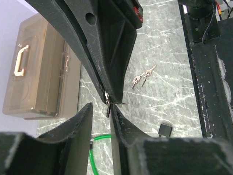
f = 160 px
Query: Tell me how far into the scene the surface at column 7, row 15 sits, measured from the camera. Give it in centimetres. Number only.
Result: 69.9
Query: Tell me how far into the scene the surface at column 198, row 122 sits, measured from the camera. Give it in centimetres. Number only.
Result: 44.2
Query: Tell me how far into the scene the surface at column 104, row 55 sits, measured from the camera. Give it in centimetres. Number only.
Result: 13.5
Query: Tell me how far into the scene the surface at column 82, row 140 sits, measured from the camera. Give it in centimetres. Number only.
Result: 9.1
